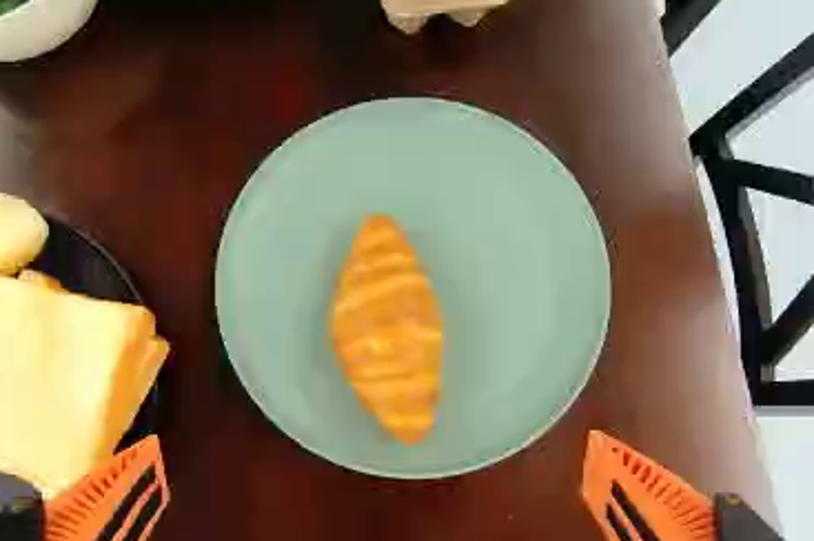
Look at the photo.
Operator: Which object, the croissant or the green plate near (497, 220), has the smaller real-world dimensions?
Robot: croissant
Operator: Toward the croissant near (384, 320), how far does the green plate near (497, 220) need to go in each camera direction: left/right, up/down, forward/back? Answer in cm. Count right and up and forward as positive.
Robot: (-7.8, -6.8, -5.3)
